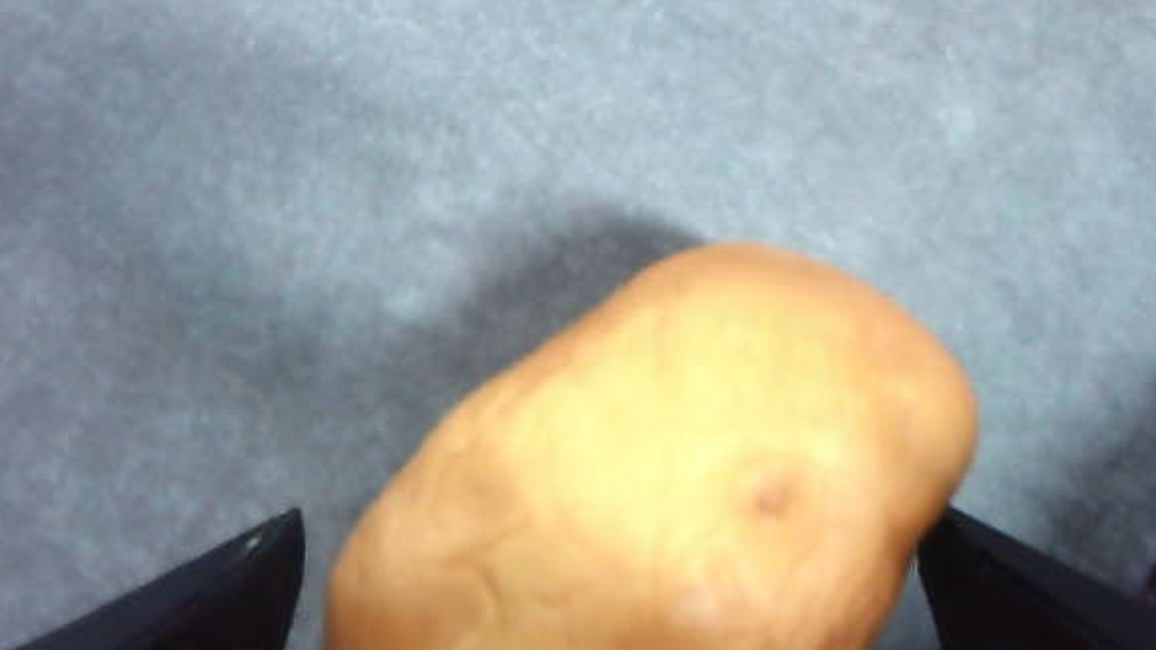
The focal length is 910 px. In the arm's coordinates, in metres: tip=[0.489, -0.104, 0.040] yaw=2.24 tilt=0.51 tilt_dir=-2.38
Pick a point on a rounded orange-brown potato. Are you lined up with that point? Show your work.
Rounded orange-brown potato: pixel (650, 532)
Going straight down, the gripper lands at: (613, 536)
Error right in the image ≈ 0.005 m
Error up in the image ≈ 0.002 m
Image right, in the arm's axes = (cos(yaw), sin(yaw)) = (cos(2.24), sin(2.24)) = (-0.620, 0.784)
Image up, in the arm's axes = (-sin(yaw), cos(yaw)) = (-0.784, -0.620)
Move = error right · image right + error up · image up = 0.005 · (-0.620, 0.784) + 0.002 · (-0.784, -0.620) = (-0.005, 0.003) m
Goal = tip + move = (0.489, -0.104) + (-0.005, 0.003) = (0.484, -0.101) m
Distance to move = √((-0.005)² + 0.003²) = 0.006 m
Lined up (within 0.02 m)? 0.006 < 0.02, so yes
